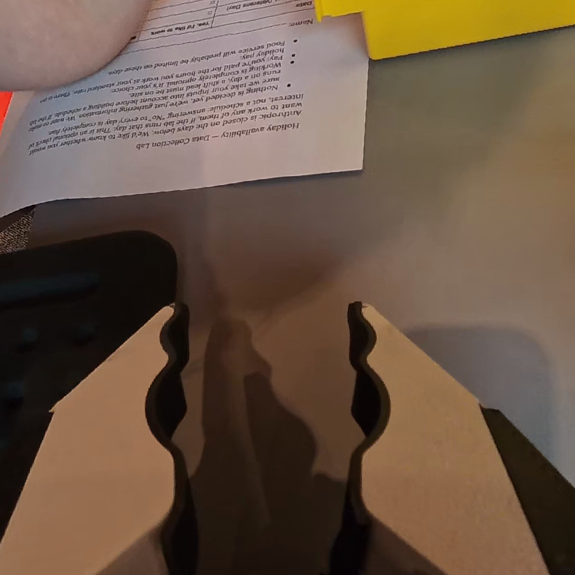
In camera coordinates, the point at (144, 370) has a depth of 101 mm.
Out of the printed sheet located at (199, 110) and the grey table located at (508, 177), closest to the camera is the grey table.
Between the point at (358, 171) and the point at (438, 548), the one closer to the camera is the point at (438, 548).
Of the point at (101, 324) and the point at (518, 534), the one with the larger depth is the point at (101, 324).
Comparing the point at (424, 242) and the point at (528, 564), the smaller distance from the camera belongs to the point at (528, 564).
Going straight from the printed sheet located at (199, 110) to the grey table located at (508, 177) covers 144 mm.
